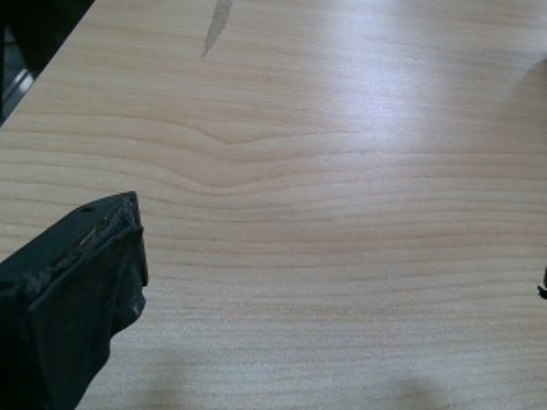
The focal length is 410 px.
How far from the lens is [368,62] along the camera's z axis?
0.740 ft

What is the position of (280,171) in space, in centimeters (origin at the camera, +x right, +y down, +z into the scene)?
(0.3, -1.4, 16.4)

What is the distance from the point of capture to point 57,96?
0.185 metres

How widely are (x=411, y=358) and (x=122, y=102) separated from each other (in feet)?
0.515

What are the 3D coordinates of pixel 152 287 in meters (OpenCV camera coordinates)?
(-0.037, 0.025, 0.127)

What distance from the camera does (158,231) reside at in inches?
5.57

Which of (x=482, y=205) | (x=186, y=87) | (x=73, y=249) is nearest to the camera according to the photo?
(x=73, y=249)

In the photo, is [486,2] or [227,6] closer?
[227,6]

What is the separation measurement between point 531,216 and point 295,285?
10.3cm

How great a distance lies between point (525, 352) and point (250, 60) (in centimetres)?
18.0

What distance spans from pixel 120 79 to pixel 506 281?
7.32 inches

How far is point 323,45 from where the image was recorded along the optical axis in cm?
23.3

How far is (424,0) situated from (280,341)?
28.0 centimetres

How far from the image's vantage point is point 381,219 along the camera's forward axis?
151mm

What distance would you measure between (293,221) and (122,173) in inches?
2.65

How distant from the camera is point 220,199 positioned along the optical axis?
152 millimetres

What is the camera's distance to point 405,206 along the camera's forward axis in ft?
0.510

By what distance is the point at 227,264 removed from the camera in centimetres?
13.4

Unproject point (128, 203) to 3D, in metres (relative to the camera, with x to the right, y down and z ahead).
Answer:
(-0.028, 0.000, 0.082)

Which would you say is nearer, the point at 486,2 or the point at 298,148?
the point at 298,148

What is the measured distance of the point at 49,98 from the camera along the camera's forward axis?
184 mm

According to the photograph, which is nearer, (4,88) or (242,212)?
(242,212)

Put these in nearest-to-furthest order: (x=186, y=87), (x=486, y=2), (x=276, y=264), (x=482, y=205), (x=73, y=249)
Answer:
(x=73, y=249), (x=276, y=264), (x=482, y=205), (x=186, y=87), (x=486, y=2)
